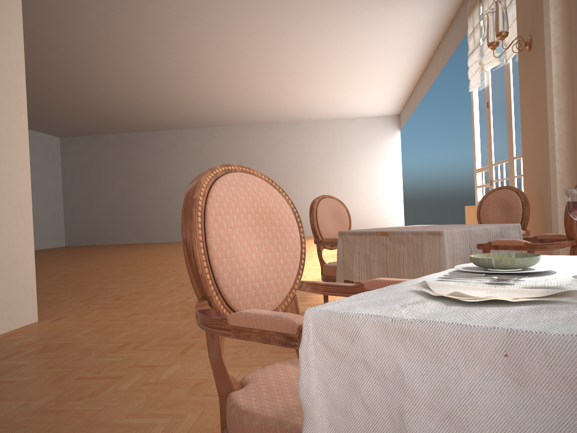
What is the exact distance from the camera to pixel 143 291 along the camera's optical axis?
590 centimetres

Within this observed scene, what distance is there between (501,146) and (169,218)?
14175 millimetres

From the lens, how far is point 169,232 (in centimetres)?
1865

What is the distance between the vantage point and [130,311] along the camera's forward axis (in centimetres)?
462

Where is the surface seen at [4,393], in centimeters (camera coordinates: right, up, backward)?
(-137, -85, -249)

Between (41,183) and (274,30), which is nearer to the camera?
(274,30)

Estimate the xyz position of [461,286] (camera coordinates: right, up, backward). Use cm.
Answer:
(23, -10, -71)

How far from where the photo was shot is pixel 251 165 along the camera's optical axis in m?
18.3

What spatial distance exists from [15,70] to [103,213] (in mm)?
15421

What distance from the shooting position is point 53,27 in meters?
8.44

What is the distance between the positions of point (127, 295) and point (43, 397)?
3.32 metres

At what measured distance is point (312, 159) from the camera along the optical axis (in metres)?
18.1

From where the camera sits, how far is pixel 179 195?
18.6 meters

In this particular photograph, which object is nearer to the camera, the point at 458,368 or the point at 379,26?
the point at 458,368

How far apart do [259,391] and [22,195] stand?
3820 millimetres

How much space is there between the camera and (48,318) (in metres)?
4.45

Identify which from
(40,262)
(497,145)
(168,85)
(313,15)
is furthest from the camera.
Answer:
(168,85)

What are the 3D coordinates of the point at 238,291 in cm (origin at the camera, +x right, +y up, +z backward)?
(-12, -17, -120)

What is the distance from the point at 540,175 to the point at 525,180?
1.00ft

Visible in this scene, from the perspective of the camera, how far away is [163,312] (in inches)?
177

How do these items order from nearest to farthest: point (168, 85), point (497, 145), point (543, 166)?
point (543, 166)
point (497, 145)
point (168, 85)

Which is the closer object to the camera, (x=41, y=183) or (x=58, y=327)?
(x=58, y=327)

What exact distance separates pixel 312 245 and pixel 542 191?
9.33 m
